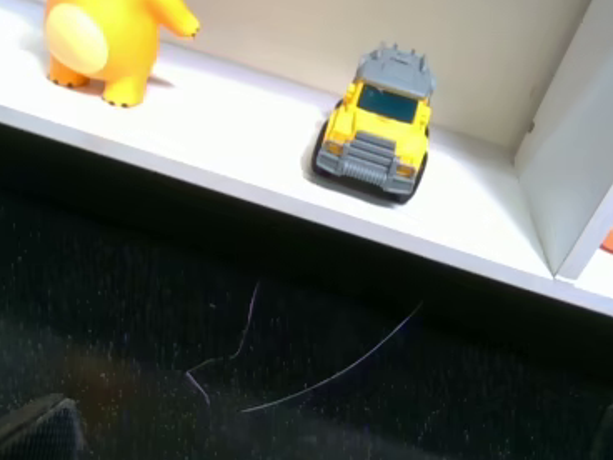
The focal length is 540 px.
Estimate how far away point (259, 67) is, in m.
0.457
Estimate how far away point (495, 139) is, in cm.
44.9
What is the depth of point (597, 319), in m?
0.450
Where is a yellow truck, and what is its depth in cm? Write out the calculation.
Pixel: (370, 150)
Edge pixels: (338, 104), (428, 134)
Apparent span = sqrt((428 - 338)^2 + (134 - 104)^2) = 95 px
Real span: about 5.3 cm
Depth = focal length * real span / apparent span = 540 * 5.3 / 95 = 30.1 cm
